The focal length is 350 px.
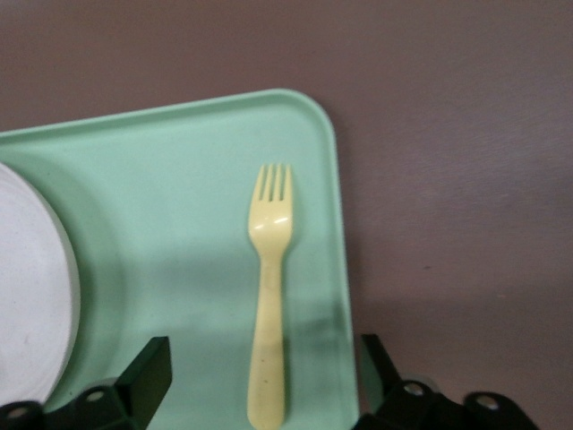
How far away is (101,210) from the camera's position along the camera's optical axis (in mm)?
226

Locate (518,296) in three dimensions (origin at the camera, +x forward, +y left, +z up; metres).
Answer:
(0.173, -0.116, -0.040)

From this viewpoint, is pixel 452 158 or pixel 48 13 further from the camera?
pixel 48 13

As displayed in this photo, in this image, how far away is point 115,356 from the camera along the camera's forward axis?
0.718 feet

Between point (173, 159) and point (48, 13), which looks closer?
point (173, 159)

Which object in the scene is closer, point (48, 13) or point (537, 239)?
point (537, 239)

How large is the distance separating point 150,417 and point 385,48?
0.21 meters

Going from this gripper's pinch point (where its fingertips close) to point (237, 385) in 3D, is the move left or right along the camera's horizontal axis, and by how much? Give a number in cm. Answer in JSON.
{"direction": "left", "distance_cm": 1.9}

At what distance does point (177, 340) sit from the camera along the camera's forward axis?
212 millimetres

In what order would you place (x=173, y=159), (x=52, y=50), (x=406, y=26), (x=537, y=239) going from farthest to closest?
(x=52, y=50) > (x=173, y=159) > (x=406, y=26) > (x=537, y=239)

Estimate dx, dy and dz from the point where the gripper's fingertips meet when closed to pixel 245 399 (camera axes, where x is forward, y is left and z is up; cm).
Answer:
(3.8, 1.4, -4.7)

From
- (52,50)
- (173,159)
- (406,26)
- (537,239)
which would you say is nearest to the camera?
(537,239)

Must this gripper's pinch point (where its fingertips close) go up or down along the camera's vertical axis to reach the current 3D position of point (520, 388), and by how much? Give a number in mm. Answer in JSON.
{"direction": "down", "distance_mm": 26}

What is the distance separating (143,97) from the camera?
22.5 cm

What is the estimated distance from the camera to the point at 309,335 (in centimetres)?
19.5

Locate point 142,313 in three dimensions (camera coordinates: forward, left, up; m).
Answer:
(0.216, 0.092, -0.061)

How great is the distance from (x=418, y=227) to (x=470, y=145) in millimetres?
50

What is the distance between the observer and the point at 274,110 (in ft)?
0.67

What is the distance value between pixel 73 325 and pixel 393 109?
0.754 feet

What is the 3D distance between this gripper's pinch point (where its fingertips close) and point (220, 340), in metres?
0.05

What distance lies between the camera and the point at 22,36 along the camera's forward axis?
24.4cm

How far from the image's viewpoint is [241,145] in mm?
207

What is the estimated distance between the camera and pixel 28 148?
23.5cm

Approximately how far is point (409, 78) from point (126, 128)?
6.92 inches

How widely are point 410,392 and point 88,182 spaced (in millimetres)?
224

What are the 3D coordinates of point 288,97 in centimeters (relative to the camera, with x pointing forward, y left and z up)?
(19.9, 0.0, 6.8)

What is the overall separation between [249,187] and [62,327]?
0.512 ft
